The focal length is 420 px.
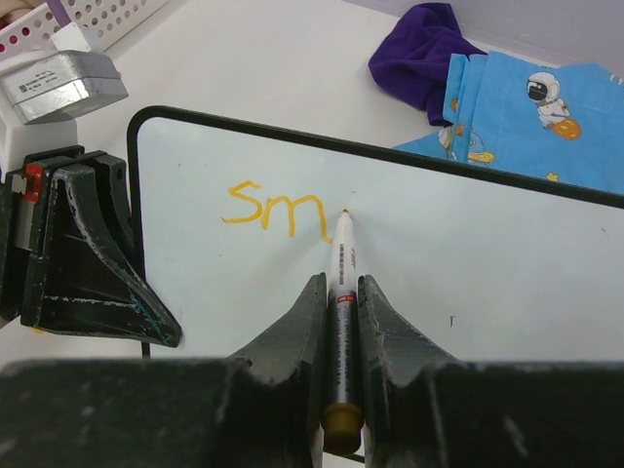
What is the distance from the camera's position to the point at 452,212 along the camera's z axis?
0.182 meters

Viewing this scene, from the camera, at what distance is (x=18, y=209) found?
24.1 centimetres

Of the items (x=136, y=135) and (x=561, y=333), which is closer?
(x=561, y=333)

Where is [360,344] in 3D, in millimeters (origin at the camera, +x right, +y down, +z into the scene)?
(12, 27, 102)

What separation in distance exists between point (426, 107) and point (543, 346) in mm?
339

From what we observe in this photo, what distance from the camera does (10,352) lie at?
0.357m

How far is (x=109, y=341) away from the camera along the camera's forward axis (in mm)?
358

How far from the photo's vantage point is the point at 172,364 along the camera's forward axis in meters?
0.036

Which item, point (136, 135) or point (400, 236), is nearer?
point (400, 236)

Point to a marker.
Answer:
(343, 257)

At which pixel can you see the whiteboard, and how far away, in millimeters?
[522,274], 180 millimeters

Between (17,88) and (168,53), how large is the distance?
0.348 meters

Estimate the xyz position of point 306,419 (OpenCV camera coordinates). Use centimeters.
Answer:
(-0.1, 3.1, 7.0)

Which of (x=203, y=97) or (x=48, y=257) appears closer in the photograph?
(x=48, y=257)

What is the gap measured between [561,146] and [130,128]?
0.389 metres

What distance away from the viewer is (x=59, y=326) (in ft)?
0.881

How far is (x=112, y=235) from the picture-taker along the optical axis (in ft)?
0.900

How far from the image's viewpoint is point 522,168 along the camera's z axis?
0.395 m

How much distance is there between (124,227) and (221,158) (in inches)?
3.97
